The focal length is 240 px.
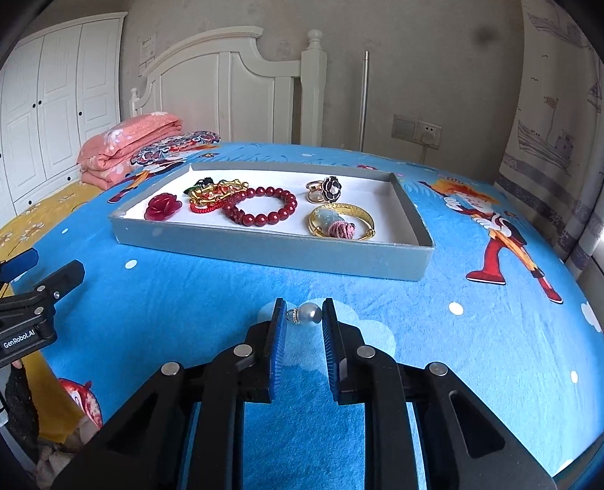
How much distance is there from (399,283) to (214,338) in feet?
0.441

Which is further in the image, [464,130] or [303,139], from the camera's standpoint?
[303,139]

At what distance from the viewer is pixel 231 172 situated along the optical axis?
313mm

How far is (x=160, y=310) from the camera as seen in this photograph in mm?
137

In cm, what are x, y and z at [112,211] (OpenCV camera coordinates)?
(-28.1, -5.1, 26.4)

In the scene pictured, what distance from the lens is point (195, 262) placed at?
179 millimetres

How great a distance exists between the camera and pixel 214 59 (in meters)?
0.806

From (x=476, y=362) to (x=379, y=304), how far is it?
0.080 m

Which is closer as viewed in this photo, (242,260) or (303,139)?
(242,260)

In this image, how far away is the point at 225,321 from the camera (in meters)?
0.135

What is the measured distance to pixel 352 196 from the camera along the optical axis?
283 millimetres

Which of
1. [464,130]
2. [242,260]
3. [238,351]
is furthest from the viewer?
[464,130]

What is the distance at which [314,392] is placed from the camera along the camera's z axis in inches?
3.96

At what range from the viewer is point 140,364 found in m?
0.101

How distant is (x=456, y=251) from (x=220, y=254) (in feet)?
0.727

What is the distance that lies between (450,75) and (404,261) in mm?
806

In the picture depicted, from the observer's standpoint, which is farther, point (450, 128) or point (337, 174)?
point (450, 128)

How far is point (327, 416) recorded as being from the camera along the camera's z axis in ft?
0.294

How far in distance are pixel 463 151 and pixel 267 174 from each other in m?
0.727

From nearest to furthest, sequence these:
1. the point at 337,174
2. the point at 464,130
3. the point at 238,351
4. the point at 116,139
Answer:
the point at 238,351
the point at 337,174
the point at 464,130
the point at 116,139

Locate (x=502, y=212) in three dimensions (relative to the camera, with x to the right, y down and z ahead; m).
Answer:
(0.358, -0.061, 0.308)

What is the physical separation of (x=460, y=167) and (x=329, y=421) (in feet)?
2.867

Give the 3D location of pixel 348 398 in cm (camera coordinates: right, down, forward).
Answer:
(1.5, 4.8, 6.2)
